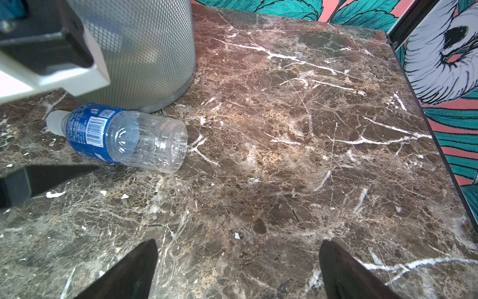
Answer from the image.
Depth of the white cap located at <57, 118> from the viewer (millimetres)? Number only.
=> 186
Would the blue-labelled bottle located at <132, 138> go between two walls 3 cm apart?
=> no
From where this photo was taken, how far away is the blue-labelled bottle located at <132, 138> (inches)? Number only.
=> 7.5
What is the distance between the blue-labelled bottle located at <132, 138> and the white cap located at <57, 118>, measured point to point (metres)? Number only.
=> 0.083
